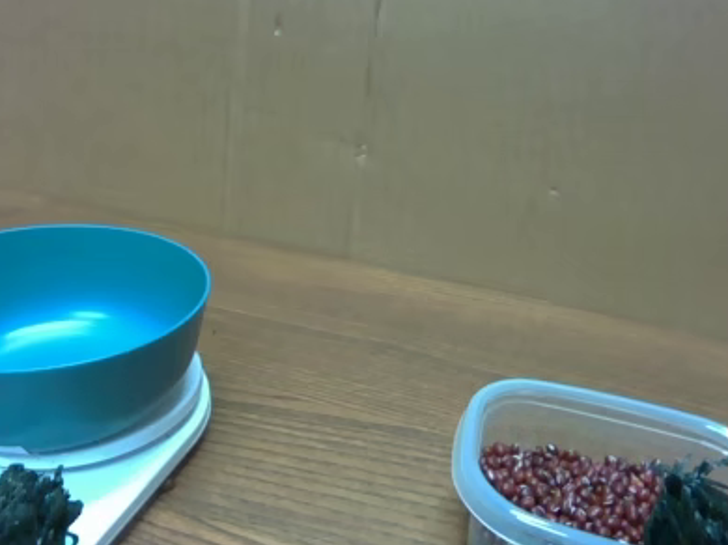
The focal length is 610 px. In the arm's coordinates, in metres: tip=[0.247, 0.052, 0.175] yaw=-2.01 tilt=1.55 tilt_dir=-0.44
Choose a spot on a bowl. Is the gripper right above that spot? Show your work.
Bowl: at (25, 327)
Where the gripper would land: below the picture
Offset right in the picture: about -0.199 m
Offset up in the picture: about 0.258 m
Picture right, in the arm's axes = (cos(yaw), sin(yaw)) = (cos(-2.01), sin(-2.01)) = (-0.425, -0.905)
Picture up, in the arm's axes = (-sin(yaw), cos(yaw)) = (0.905, -0.425)
Move = offset right * picture right + offset up * picture up = -0.199 * (-0.425, -0.905) + 0.258 * (0.905, -0.425) = (0.318, 0.070) m
New position = tip + move = (0.247, 0.052) + (0.318, 0.070) = (0.565, 0.122) m
Distance to move = sqrt(0.318^2 + 0.070^2) = 0.326 m
Lined up (within 0.02 m)? 0.326 >= 0.02, so no
